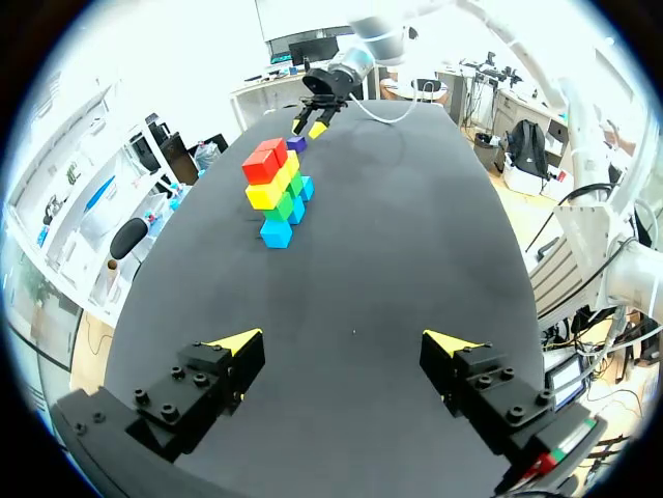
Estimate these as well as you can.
**How far apart are pixel (394, 109) and pixel (285, 86) in real space, point to point? Roughly is fine.**
around 301 centimetres

**How far apart are pixel (154, 219) and pixel (461, 305) in real space, point to point? Roughly is fine.**
around 164 centimetres

**How far apart are pixel (232, 125) and pixel (260, 98) in real space, point to point? Roughly is fine.**
around 75 centimetres

**nearer the camera? pixel (260, 98) or pixel (154, 219)**
pixel (154, 219)

**Where along the depth axis is pixel (461, 305), counting from the camera? Roughly is fine.**
around 22 centimetres

**Depth to pixel (232, 125), please. Roughly is fine.**
around 235 centimetres

**what is distance of pixel (394, 109) to the camera
Roughly is fine.**
around 58 centimetres

